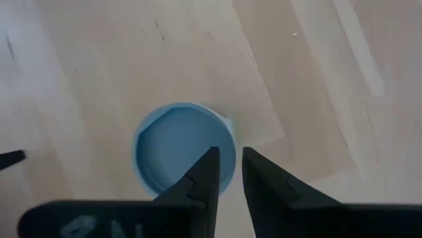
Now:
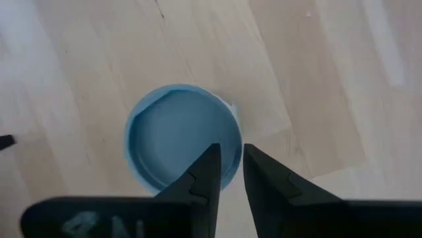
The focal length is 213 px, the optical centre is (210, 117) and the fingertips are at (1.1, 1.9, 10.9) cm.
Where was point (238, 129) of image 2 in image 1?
[233, 141]
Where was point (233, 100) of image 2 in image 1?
[228, 112]
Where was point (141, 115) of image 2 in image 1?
[146, 131]
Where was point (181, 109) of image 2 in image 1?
[182, 124]
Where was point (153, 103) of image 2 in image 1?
[156, 120]
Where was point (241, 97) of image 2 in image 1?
[235, 109]
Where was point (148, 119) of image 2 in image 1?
[152, 134]
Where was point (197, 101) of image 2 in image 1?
[195, 117]
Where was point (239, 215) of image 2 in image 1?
[238, 219]
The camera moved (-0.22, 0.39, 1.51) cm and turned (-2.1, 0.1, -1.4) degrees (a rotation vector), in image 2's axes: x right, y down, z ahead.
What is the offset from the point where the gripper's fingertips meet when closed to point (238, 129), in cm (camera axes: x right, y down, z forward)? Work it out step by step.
Same point in image 1: (233, 141)
Lens distortion: small
Corrected for the turn = (233, 141) rotated by (2.1, -0.1, 1.4) degrees = (232, 134)
Parallax in x = 232 - 238 = -6 px, too small to triangulate
Depth ≈ 11.9 cm
Right of the camera = (x - centre x) × depth / focal length = (238 - 210) × 11.9 / 213 = 1.6 cm
Down from the camera = (y - centre y) × depth / focal length = (129 - 117) × 11.9 / 213 = 0.7 cm
Offset = (right, down, depth) - fingertips = (1.6, 0.7, 11.9) - (1.1, 1.9, 10.9) = (0.5, -1.2, 1.0) cm
Between the fingers? maybe
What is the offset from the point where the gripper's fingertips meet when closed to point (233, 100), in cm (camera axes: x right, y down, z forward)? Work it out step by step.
Same point in image 1: (228, 112)
Lens distortion: small
Corrected for the turn = (228, 112) rotated by (2.1, -0.1, 1.4) degrees = (228, 105)
Parallax in x = 228 - 233 = -5 px, too small to triangulate
Depth ≈ 18.8 cm
Right of the camera = (x - centre x) × depth / focal length = (233 - 210) × 18.8 / 213 = 2.0 cm
Down from the camera = (y - centre y) × depth / focal length = (100 - 117) × 18.8 / 213 = -1.5 cm
Offset = (right, down, depth) - fingertips = (2.0, -1.5, 18.8) - (1.1, 1.9, 10.9) = (0.9, -3.4, 7.9) cm
Between the fingers? no
